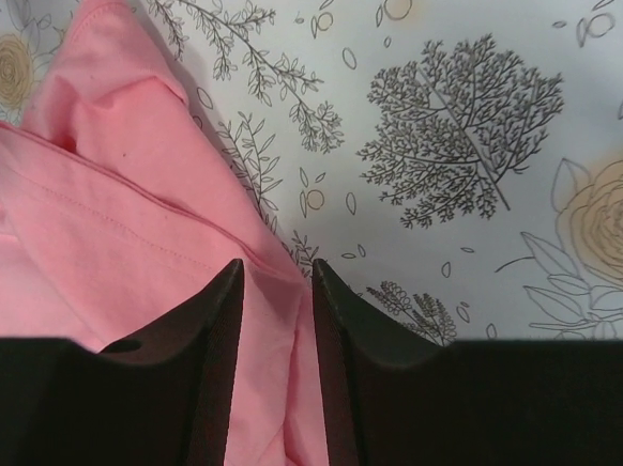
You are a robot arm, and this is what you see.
Which side of the pink cloth at [105, 212] are the jaws on in the picture, left or right?
1) right 2) left
1
With the pink cloth at [105, 212] as the goal, is the required motion of the floral table cover at [412, 110] to the left or to the right in the image?
1) right 2) left
2
Within the camera frame, is the floral table cover at [412, 110] situated up or down from the pink cloth at [105, 212]?
1) up 2) down
1
Will moving the gripper forward by 0.65 in overshoot the pink cloth at [105, 212] at the fingertips?
1) No 2) Yes
1
